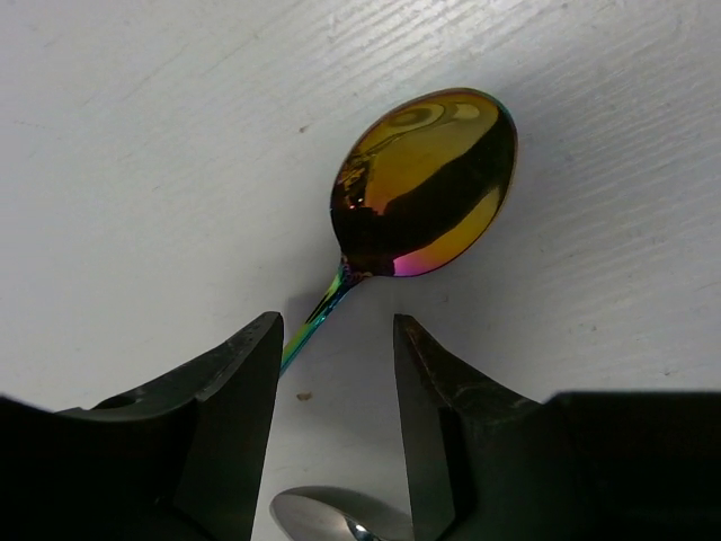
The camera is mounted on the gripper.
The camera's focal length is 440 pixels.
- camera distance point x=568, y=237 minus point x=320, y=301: -3 cm
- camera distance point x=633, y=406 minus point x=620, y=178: -9 cm
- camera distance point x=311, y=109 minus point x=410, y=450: 2 cm
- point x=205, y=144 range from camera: 14 cm
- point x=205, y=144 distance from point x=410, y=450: 11 cm
